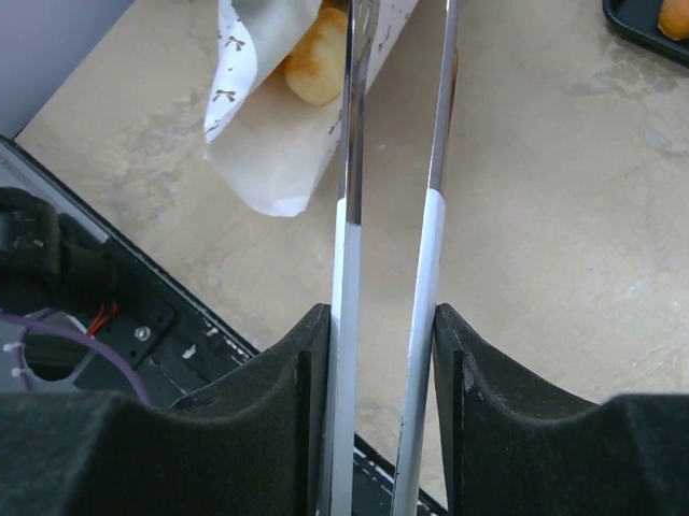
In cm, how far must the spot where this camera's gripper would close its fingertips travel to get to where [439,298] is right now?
26.0

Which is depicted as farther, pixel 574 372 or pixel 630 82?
pixel 630 82

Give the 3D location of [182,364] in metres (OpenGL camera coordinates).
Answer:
(-0.150, -0.100, -0.446)

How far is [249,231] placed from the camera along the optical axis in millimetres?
473

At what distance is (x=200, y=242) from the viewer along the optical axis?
0.49m

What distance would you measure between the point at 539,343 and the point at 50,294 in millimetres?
405

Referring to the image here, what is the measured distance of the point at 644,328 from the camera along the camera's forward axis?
1.125 feet

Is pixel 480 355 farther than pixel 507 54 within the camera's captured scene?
No

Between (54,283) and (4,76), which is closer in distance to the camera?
(54,283)

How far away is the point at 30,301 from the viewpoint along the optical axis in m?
0.40

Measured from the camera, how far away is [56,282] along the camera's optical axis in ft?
1.32

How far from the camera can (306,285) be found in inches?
17.28

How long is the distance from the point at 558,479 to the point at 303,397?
0.06m

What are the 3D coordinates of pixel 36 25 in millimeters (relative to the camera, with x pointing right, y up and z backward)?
(-373, 284, -600)

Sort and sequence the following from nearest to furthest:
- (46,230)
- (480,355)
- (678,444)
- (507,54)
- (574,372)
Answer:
1. (678,444)
2. (480,355)
3. (574,372)
4. (46,230)
5. (507,54)

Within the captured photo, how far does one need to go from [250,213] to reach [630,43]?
0.40m

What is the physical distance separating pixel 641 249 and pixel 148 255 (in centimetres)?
46.6

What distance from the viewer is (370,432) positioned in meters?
0.38

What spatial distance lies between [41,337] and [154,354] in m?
0.14

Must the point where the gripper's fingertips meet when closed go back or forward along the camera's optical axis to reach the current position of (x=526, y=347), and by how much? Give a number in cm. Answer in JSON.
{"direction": "forward", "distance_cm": 21.7}

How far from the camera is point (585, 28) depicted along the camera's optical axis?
429 mm

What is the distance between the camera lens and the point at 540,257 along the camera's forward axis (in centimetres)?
38.2

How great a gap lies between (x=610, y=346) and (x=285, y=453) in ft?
1.14

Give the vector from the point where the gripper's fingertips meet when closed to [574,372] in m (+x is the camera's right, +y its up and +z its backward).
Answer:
(0.169, -0.073, -0.201)

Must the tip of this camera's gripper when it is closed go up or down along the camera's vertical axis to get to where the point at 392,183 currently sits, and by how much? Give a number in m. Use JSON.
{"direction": "up", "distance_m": 0.089}

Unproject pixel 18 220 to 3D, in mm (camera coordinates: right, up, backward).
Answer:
(-250, 29, -379)

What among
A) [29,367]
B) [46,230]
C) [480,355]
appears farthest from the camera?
[29,367]
